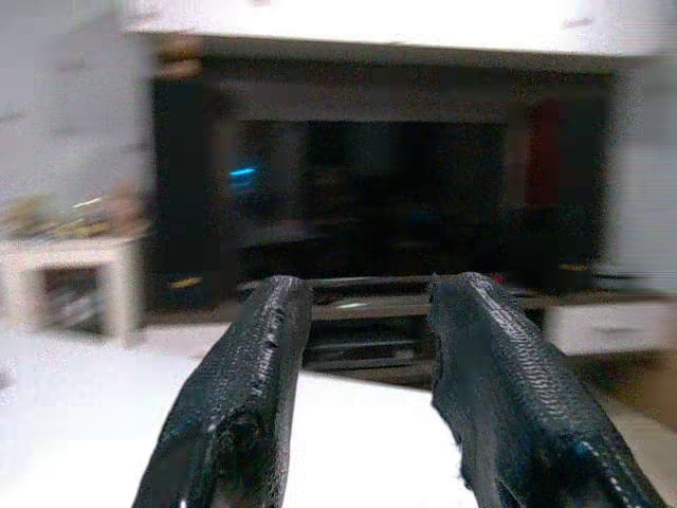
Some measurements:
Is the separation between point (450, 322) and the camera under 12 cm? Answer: Yes
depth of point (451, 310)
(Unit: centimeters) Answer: 8.9 cm
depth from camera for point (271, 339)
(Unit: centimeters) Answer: 7.1 cm
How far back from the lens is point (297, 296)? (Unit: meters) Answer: 0.090 m
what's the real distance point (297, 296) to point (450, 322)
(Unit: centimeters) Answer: 3.2 cm
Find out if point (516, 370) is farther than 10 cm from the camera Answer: No
